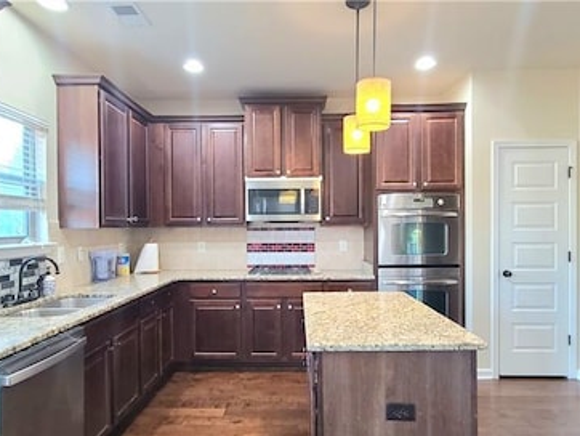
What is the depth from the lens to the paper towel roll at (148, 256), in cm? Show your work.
Edges: (147, 243), (146, 273)
Real span across the view ≈ 30.3 cm
Apparent span = sqrt((147 - 146)^2 + (273 - 243)^2) = 30 px
Focal length ≈ 490 px
Depth = focal length * real span / apparent span = 490 * 30.3 / 30 = 494.9 cm
